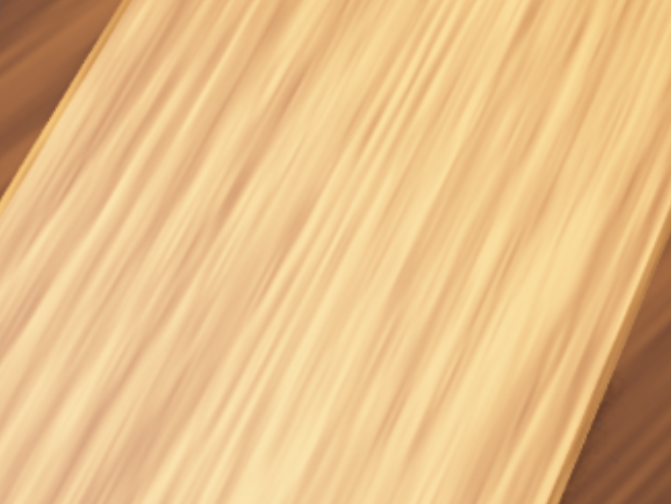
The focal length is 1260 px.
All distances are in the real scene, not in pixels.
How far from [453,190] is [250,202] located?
0.057ft

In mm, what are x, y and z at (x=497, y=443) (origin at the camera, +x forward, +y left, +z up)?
(101, -13, -15)

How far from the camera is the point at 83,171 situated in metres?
0.10

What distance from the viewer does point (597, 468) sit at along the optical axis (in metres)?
0.18

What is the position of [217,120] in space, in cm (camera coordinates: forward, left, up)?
(10.8, 1.0, 1.1)

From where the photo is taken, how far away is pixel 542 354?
0.10 m

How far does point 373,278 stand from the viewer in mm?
105

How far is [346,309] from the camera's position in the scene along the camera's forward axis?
0.10 m

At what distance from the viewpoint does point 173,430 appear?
0.10 meters

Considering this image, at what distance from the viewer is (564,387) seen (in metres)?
0.10

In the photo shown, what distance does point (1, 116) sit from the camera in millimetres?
189

